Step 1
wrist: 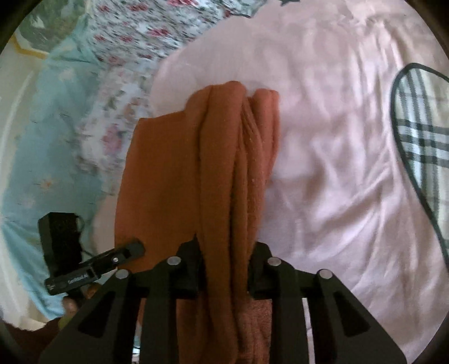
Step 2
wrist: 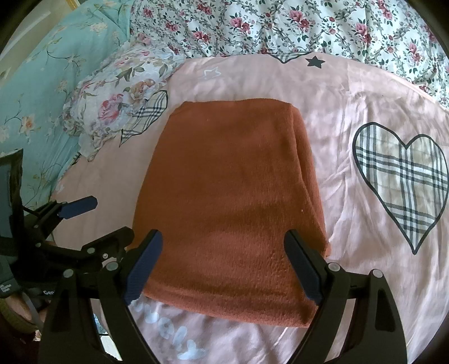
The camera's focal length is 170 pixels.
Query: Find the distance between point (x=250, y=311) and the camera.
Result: In camera coordinates, point (x=250, y=311) has a depth of 125 millimetres.
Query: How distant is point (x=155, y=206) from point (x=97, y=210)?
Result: distance from point (x=97, y=210) to point (x=155, y=206) is roughly 216 millimetres
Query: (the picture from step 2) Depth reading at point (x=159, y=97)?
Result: The estimated depth of point (x=159, y=97) from the camera is 397 millimetres.
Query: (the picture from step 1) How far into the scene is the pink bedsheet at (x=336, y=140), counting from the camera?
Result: From where the picture was taken, the pink bedsheet at (x=336, y=140) is about 105 millimetres away.
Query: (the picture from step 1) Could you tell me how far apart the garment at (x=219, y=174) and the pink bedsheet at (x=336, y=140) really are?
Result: Measured in 3D, the distance from the garment at (x=219, y=174) to the pink bedsheet at (x=336, y=140) is 92 millimetres.
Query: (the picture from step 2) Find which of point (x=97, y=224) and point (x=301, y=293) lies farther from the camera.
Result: Of point (x=97, y=224) and point (x=301, y=293), the one sitting further away is point (x=97, y=224).
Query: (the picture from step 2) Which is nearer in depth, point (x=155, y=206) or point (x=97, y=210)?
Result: From the camera's viewpoint, the closer of point (x=155, y=206) and point (x=97, y=210) is point (x=155, y=206).
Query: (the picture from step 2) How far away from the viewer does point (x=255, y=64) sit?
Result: The distance from the camera to point (x=255, y=64) comes out to 316 millimetres.
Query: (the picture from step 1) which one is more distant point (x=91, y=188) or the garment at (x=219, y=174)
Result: Comparing the garment at (x=219, y=174) and point (x=91, y=188), the more distant object is point (x=91, y=188).
